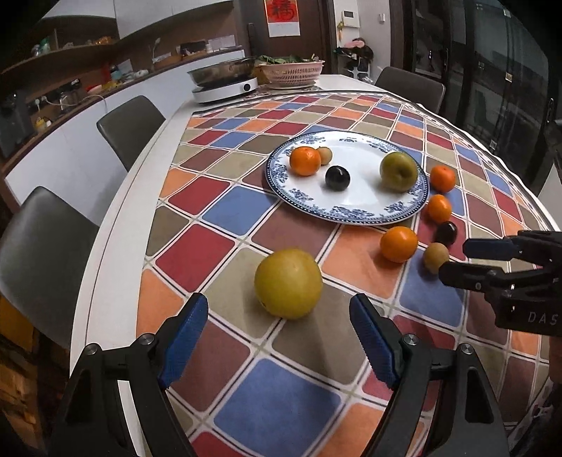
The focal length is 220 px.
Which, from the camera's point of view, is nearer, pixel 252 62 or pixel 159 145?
pixel 159 145

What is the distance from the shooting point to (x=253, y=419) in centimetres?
11.0

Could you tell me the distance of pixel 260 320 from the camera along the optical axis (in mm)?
161

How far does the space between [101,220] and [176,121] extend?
0.630 m

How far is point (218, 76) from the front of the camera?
56.3cm

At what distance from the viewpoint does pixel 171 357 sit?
2.67 inches

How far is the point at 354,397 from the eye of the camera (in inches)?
4.48

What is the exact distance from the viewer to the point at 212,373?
13.4 centimetres

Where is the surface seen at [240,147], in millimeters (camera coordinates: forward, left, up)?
(353, 67, 161)

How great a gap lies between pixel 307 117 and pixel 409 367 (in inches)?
19.11

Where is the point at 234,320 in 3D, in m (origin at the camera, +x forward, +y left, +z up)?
(0.162, 0.036, -0.066)

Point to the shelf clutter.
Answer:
(87, 75)

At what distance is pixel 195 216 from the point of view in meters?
0.248

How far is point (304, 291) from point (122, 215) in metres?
0.307

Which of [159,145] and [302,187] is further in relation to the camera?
[159,145]

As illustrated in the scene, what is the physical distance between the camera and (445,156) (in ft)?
0.975

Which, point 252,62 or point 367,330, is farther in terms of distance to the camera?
point 252,62

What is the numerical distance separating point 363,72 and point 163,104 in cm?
191.7
